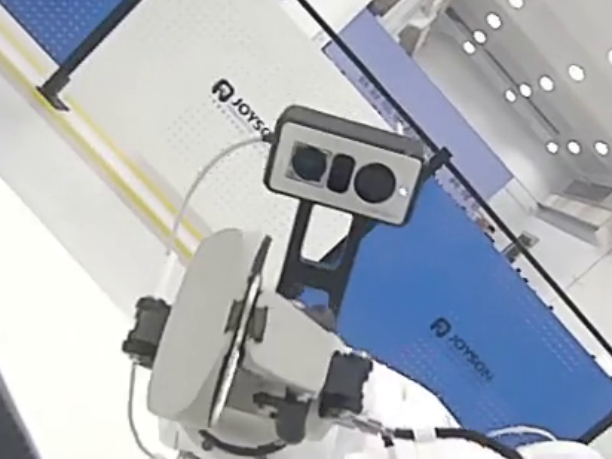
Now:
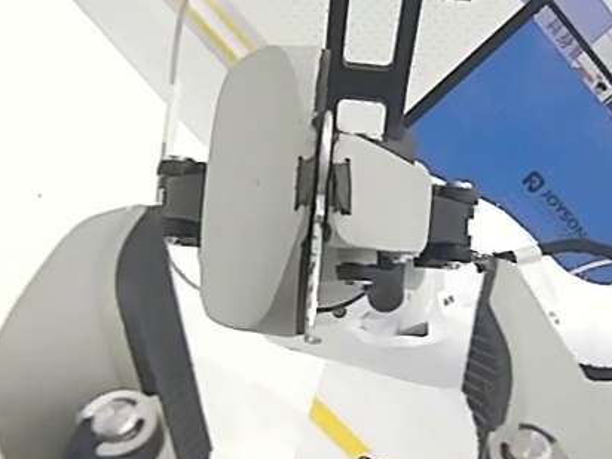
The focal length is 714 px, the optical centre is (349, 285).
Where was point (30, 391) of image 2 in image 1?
moved
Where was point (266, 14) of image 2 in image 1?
[182, 169]
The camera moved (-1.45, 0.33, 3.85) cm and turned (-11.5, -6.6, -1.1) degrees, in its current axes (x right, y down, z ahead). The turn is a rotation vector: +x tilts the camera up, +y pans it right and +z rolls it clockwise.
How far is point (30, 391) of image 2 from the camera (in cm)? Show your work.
Match in image 1: it moved, so can't triangulate
Depth by eye ≈ 9.6 cm
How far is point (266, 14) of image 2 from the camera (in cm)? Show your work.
Match in image 1: (182, 169)
Lens distortion: small
Without the rotation = (182, 169) rotated by (11.5, 6.6, 1.1) degrees = (264, 16)
Parallax in x = 264 - 266 = -2 px, too small to triangulate
Depth by eye ≈ 300.7 cm
